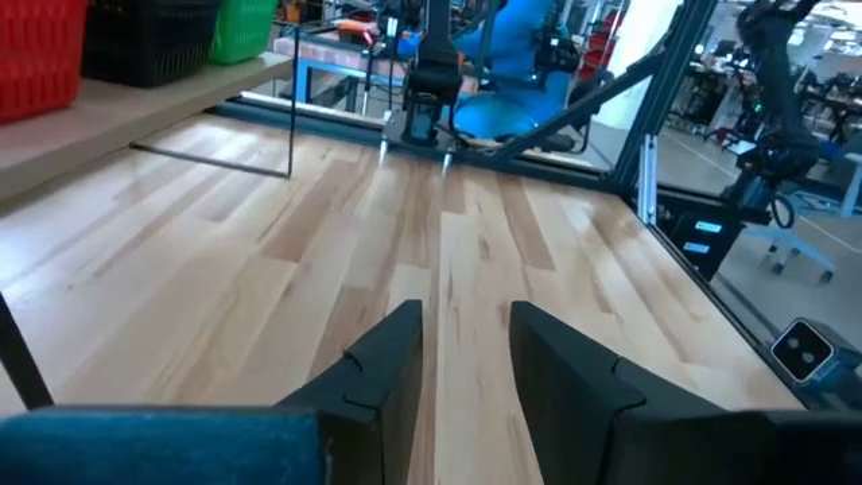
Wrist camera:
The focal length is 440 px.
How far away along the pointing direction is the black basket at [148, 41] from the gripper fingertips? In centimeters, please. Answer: 19.7 cm forward.
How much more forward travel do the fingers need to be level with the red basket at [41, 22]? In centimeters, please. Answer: 11.2 cm in the pointing direction.
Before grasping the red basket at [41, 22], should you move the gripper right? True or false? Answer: false
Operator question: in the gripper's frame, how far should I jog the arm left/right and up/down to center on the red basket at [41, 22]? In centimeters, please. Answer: It's 18.0 cm left and 8.3 cm up.
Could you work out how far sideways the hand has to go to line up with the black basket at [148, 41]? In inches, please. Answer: It comes to 7.4 in left.
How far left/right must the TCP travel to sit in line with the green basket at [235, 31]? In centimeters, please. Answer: For the green basket at [235, 31]: 18.2 cm left.
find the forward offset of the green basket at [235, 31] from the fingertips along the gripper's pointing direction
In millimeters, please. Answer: Something like 315 mm.
